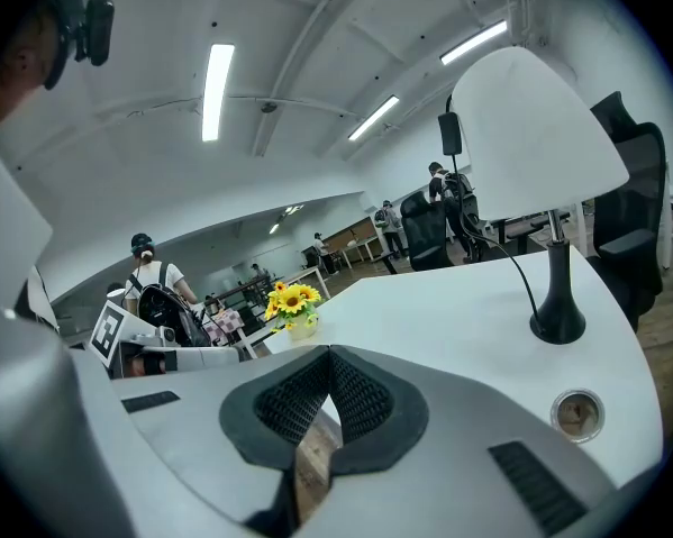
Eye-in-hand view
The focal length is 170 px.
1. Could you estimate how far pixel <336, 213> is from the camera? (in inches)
208.4 inches
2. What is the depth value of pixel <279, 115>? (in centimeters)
211.7 centimeters
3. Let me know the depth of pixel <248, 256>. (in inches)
200.6 inches
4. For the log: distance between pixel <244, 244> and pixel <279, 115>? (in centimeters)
399.8 centimeters
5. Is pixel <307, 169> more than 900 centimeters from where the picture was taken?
no
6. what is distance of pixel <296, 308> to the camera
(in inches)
19.1 inches
